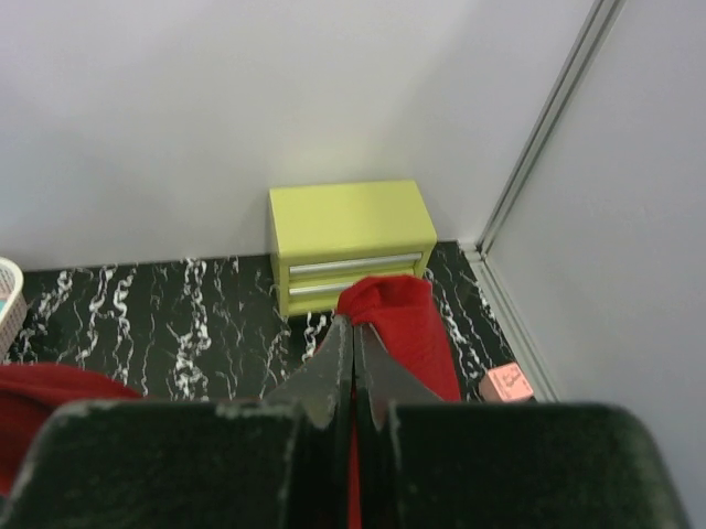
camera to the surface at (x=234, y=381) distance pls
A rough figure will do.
Looks like 29 inches.
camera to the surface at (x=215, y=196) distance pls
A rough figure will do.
Looks like 31 inches.
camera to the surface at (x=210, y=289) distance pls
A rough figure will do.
Looks like 33 inches.
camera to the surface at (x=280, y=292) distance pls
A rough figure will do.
Looks like 30 inches.
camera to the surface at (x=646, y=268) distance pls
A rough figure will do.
Looks like 25 inches.
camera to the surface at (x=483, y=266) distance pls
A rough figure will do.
Looks like 40 inches.
